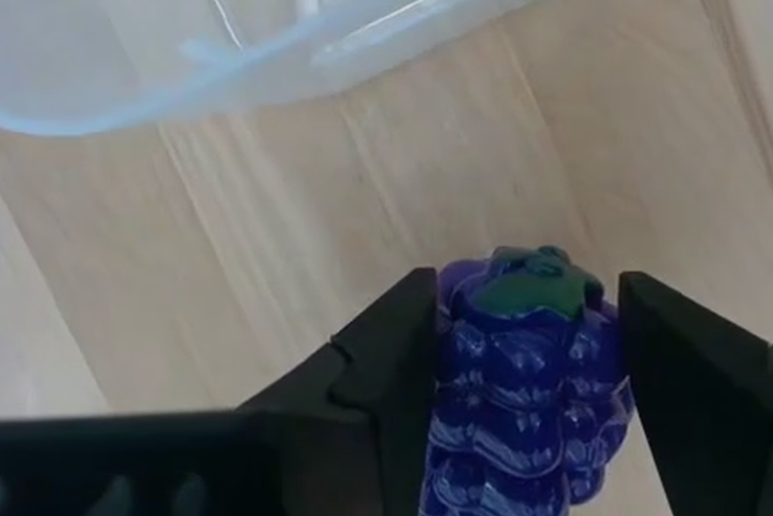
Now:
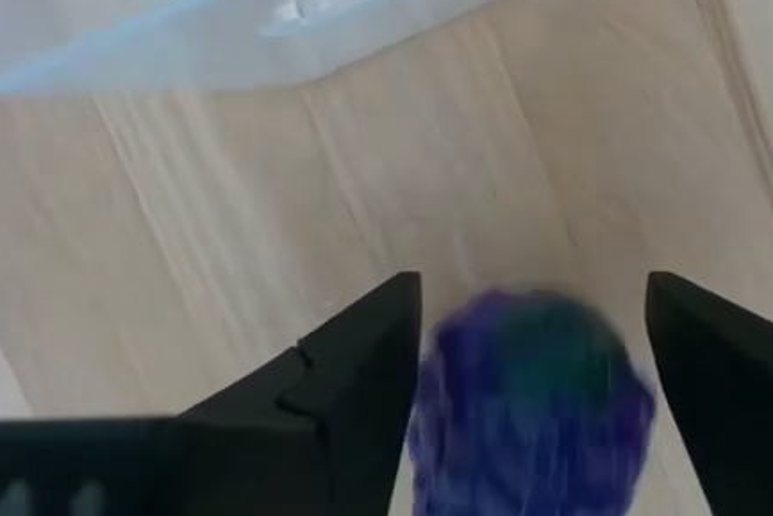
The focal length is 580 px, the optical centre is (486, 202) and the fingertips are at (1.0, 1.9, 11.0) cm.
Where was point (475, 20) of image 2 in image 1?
[496, 28]
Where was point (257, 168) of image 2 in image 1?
[299, 173]
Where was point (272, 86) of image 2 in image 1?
[311, 98]
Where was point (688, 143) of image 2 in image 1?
[695, 139]
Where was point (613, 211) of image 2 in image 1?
[624, 202]
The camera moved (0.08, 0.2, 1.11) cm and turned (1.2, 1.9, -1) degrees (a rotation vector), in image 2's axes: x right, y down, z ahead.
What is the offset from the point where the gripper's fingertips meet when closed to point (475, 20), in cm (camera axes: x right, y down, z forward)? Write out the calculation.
In image 1: (496, 28)
Lens distortion: small
Without the rotation = (496, 28) rotated by (-1.2, -1.9, 1) degrees = (480, 41)
Shift in y = 41 − 20 = 21 px
Pixels from centre = 41 − 202 = -161 px
Depth = (focal length × move down − pixels from centre × move ahead) / shift = (580 × 0.2 − (-161) × 1.11) / 21 = (116 − (-178.71)) / 21 = 294.71 / 21 = 14.0 cm
Right of the camera = (x − centre x) × depth / focal length = (475 − 486) × 14.0 / 580 = -0.3 cm
Down from the camera = (y − centre y) × depth / focal length = (20 − 202) × 14.0 / 580 = -4.4 cm
Offset = (right, down, depth) − fingertips = (-0.3, -4.4, 14.0) − (1.0, 1.9, 11.0) = (-1.3, -6.3, 3.0) cm
Would closing now pinch that exact spot? no
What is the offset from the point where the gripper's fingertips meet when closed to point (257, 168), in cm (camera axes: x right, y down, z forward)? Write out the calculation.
In image 1: (299, 173)
Lens distortion: small
Without the rotation = (299, 173) rotated by (-1.2, -1.9, 1) degrees = (278, 181)
Shift in x = 278 − 257 = 21 px
Pixels from centre = 278 − 486 = -208 px
Depth = (focal length × move right − pixels from centre × move ahead) / shift = (580 × 0.08 − (-208) × 1.11) / 21 = (46.4 − (-230.88)) / 21 = 277.28 / 21 = 13.2 cm
Right of the camera = (x − centre x) × depth / focal length = (257 − 486) × 13.2 / 580 = -5.2 cm
Down from the camera = (y − centre y) × depth / focal length = (168 − 202) × 13.2 / 580 = -0.8 cm
Offset = (right, down, depth) − fingertips = (-5.2, -0.8, 13.2) − (1.0, 1.9, 11.0) = (-6.2, -2.7, 2.2) cm
Would closing now pinch that exact spot? no
